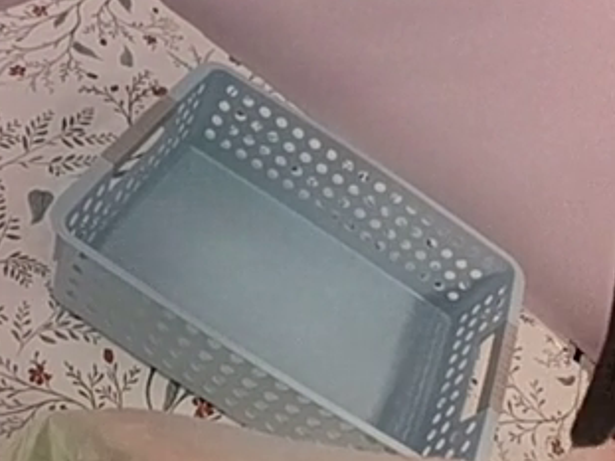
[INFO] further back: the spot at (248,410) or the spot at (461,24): The spot at (461,24).
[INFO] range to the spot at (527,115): 0.598 metres.
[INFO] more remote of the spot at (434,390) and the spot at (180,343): The spot at (434,390).
